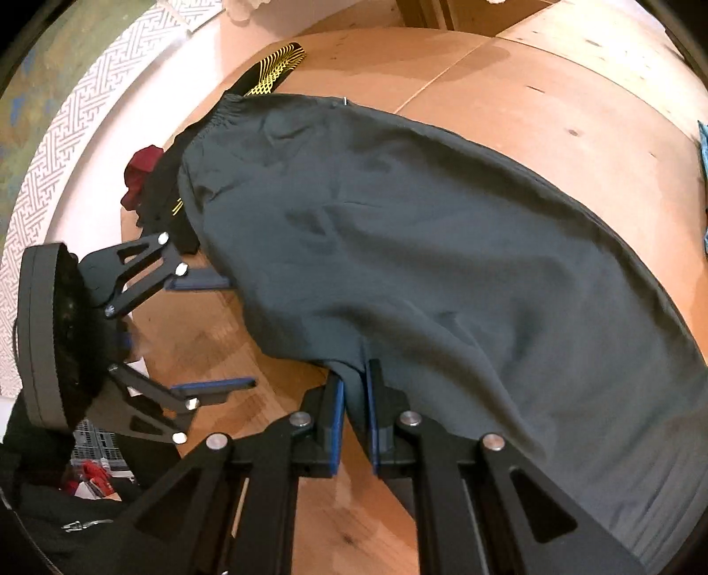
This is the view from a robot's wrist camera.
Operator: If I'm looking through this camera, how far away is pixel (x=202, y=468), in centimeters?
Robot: 5.4 centimeters
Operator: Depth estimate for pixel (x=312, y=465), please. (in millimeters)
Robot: 65 millimeters
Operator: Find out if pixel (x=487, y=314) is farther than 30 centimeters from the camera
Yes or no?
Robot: no
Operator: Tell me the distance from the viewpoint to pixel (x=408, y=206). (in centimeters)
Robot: 16.8 centimeters
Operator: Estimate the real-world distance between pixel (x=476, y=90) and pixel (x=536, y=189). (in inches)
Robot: 6.3 inches
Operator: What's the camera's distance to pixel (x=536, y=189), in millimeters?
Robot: 136 millimeters
